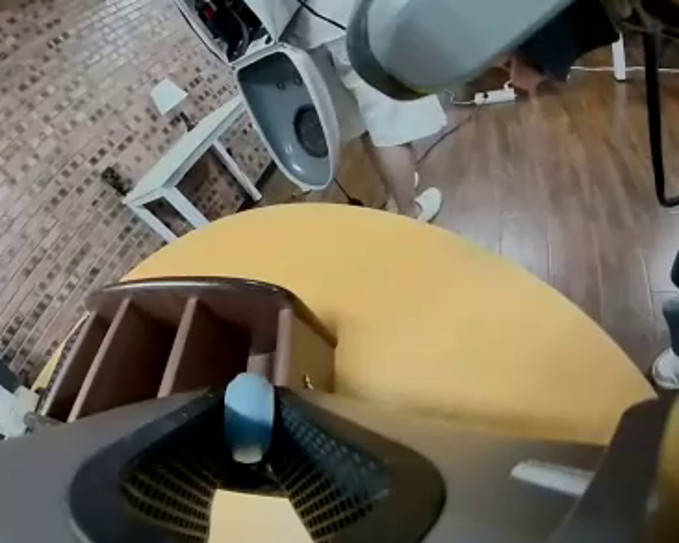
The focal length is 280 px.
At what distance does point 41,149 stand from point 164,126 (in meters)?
0.802

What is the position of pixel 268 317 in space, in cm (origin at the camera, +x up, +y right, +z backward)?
(-2.9, -4.2, -16.5)

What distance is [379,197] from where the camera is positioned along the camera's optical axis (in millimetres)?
1566

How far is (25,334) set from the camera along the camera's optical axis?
84.5cm

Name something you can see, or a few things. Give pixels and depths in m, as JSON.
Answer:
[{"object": "utility knife", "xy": [247, 416], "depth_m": 0.096}]

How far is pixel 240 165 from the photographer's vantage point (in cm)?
200.8

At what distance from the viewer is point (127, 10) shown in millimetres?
1077

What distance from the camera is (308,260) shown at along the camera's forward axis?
0.268 meters

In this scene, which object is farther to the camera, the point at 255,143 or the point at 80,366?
the point at 255,143

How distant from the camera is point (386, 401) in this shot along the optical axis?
16.4 cm

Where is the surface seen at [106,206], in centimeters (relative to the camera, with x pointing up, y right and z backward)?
(37.5, -129.9, -119.4)

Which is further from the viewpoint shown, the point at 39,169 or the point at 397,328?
the point at 39,169

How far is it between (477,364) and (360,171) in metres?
1.755

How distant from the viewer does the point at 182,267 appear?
380mm

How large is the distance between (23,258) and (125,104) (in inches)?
44.48

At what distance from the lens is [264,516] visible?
0.139m

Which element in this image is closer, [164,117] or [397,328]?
[397,328]

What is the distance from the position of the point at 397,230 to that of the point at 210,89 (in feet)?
7.399
